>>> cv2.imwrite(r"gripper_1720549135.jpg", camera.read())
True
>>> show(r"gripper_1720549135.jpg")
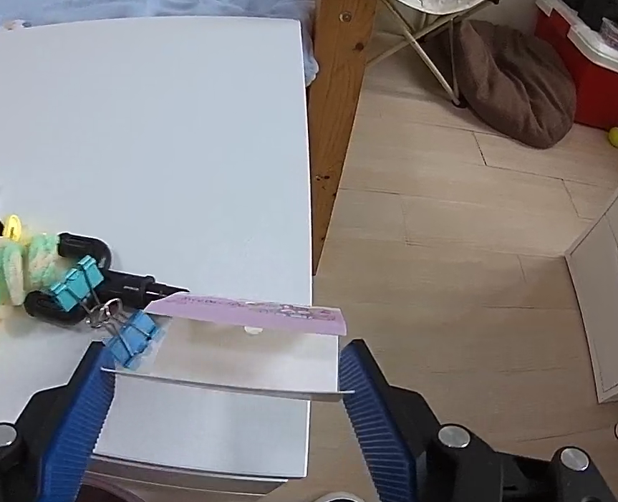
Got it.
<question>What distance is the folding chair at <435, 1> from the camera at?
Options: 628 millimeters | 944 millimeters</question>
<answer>944 millimeters</answer>
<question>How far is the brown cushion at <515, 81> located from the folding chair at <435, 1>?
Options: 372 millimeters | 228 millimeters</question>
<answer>372 millimeters</answer>
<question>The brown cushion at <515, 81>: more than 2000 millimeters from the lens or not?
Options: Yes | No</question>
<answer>No</answer>
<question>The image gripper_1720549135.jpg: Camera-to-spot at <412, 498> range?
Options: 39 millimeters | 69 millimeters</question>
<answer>69 millimeters</answer>
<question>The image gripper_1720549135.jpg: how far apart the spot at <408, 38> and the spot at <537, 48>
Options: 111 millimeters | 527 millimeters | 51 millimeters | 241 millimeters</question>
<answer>527 millimeters</answer>
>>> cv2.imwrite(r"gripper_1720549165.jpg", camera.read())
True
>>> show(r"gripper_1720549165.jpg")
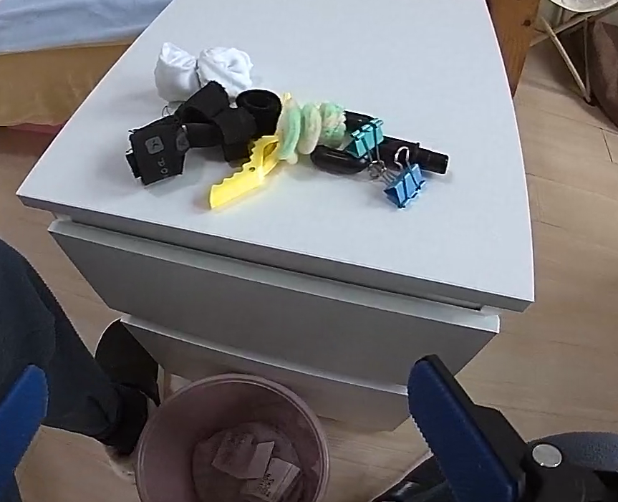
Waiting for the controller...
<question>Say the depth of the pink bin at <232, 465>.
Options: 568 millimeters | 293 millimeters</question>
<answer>568 millimeters</answer>
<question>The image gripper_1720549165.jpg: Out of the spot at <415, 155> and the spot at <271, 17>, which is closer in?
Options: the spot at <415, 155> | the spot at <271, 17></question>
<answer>the spot at <415, 155></answer>
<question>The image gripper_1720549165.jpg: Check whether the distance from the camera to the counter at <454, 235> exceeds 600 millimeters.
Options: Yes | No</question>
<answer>No</answer>
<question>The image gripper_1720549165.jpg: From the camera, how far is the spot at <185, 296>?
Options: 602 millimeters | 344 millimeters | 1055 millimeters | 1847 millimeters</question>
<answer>344 millimeters</answer>
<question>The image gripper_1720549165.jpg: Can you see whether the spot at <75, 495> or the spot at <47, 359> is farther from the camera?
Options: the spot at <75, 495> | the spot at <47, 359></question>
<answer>the spot at <75, 495></answer>
